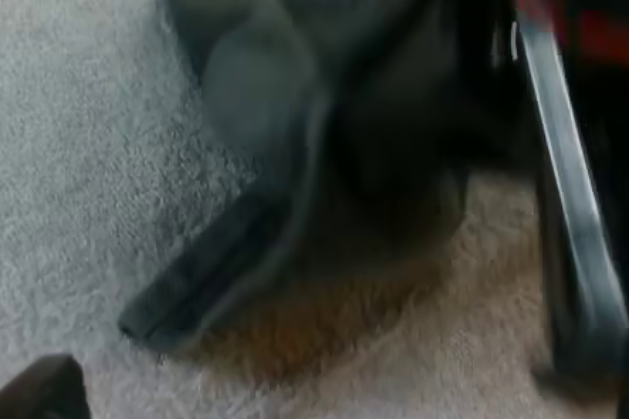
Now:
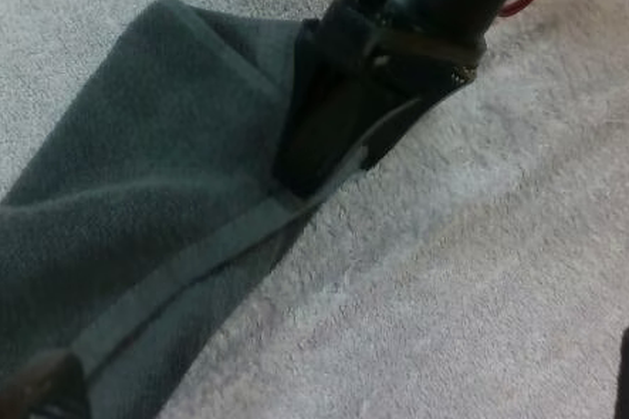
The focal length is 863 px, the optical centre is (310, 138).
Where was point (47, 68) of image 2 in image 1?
[102, 74]
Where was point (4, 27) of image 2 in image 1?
[59, 30]
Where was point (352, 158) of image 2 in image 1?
moved
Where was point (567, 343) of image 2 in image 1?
out of view
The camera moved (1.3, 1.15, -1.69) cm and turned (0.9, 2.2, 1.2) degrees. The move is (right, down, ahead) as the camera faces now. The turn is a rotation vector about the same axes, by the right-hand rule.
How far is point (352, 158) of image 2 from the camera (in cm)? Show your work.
Match in image 1: it moved, so can't triangulate
Depth by eye ~ 36.6 cm
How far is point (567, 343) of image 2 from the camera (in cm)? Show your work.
Match in image 1: out of view, so can't triangulate
Depth by eye ~ 39.8 cm
